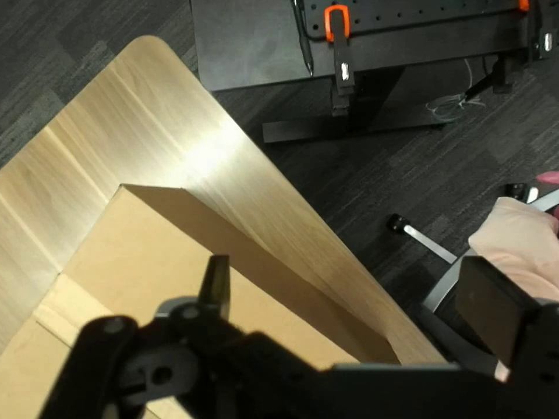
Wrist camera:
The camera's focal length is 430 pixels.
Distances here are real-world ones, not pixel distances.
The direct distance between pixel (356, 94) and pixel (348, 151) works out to 51.8 cm.
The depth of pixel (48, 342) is 53.5 cm.
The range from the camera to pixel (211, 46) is 56.2 cm.
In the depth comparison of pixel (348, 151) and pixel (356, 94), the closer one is pixel (356, 94).
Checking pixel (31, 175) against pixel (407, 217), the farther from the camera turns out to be pixel (407, 217).
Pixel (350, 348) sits 53.2 cm from the camera.
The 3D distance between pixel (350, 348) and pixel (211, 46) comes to 42.8 cm.
